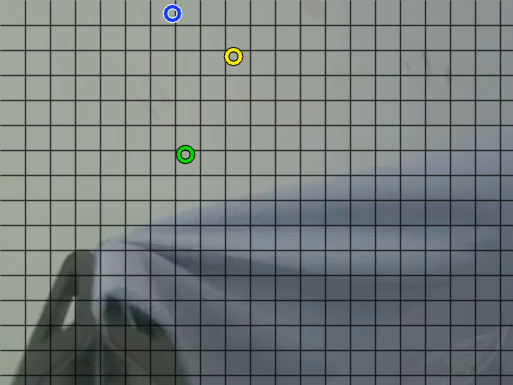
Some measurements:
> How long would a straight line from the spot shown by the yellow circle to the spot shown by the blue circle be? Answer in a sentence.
The Euclidean distance from the spot shown by the yellow circle to the spot shown by the blue circle measures 4.4 cm.
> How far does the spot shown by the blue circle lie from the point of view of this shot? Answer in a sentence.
Measured from the camera, the spot shown by the blue circle is 26.8 cm away.
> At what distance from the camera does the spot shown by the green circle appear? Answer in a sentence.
The camera sees the spot shown by the green circle at a depth of 29.4 cm.
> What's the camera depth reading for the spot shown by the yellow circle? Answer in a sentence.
The spot shown by the yellow circle lies at roughly 29.2 cm from the camera.
